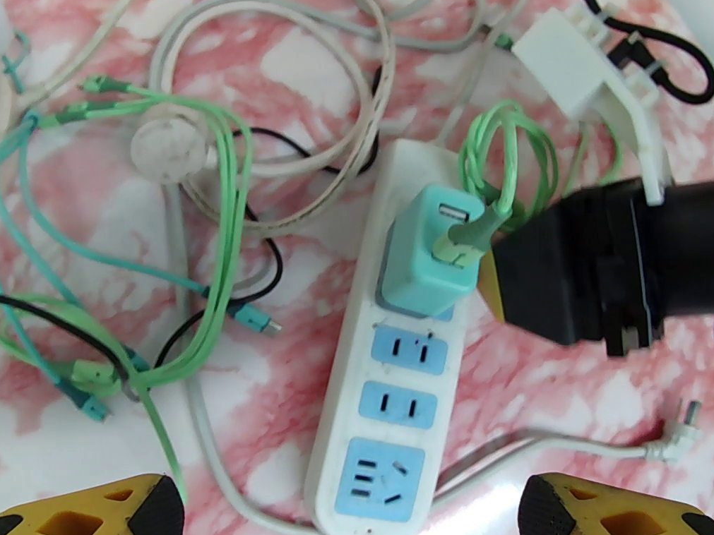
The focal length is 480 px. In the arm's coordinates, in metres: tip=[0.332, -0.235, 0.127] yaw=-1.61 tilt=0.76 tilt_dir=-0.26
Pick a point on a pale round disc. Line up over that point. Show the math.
Pale round disc: pixel (167, 149)
Where the gripper would land: (267, 438)
Offset right in the image ≈ -0.053 m
Offset up in the image ≈ 0.121 m
Image right, in the arm's axes = (cos(yaw), sin(yaw)) = (cos(-1.61), sin(-1.61)) = (-0.039, -0.999)
Image up, in the arm's axes = (-sin(yaw), cos(yaw)) = (0.999, -0.039)
Move = offset right · image right + offset up · image up = -0.053 · (-0.039, -0.999) + 0.121 · (0.999, -0.039) = (0.123, 0.048) m
Goal = tip + move = (0.332, -0.235) + (0.123, 0.048) = (0.455, -0.187) m
Length of the move = √(0.123² + 0.048²) = 0.132 m
Lined up to begin with (within 0.02 m)? 0.132 ≥ 0.02, so no
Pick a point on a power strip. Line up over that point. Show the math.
Power strip: pixel (333, 413)
Where the gripper would land: (267, 438)
Offset right in the image ≈ 0.024 m
Offset up in the image ≈ 0.013 m
Image right, in the arm's axes = (cos(yaw), sin(yaw)) = (cos(-1.61), sin(-1.61)) = (-0.039, -0.999)
Image up, in the arm's axes = (-sin(yaw), cos(yaw)) = (0.999, -0.039)
Move = offset right · image right + offset up · image up = 0.024 · (-0.039, -0.999) + 0.013 · (0.999, -0.039) = (0.012, -0.024) m
Goal = tip + move = (0.332, -0.235) + (0.012, -0.024) = (0.344, -0.259) m
Length of the move = √(0.012² + (-0.024)²) = 0.027 m
Lined up to begin with (within 0.02 m)? 0.027 ≥ 0.02, so no
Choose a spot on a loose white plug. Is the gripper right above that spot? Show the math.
Loose white plug: pixel (676, 431)
Where the gripper would land: (267, 438)
Offset right in the image ≈ 0.258 m
Offset up in the image ≈ -0.022 m
Image right, in the arm's axes = (cos(yaw), sin(yaw)) = (cos(-1.61), sin(-1.61)) = (-0.039, -0.999)
Image up, in the arm's axes = (-sin(yaw), cos(yaw)) = (0.999, -0.039)
Move = offset right · image right + offset up · image up = 0.258 · (-0.039, -0.999) + (-0.022) · (0.999, -0.039) = (-0.032, -0.257) m
Goal = tip + move = (0.332, -0.235) + (-0.032, -0.257) = (0.300, -0.492) m
Length of the move = √((-0.032)² + (-0.257)²) = 0.259 m
Lined up (within 0.02 m)? 0.259 ≥ 0.02, so no
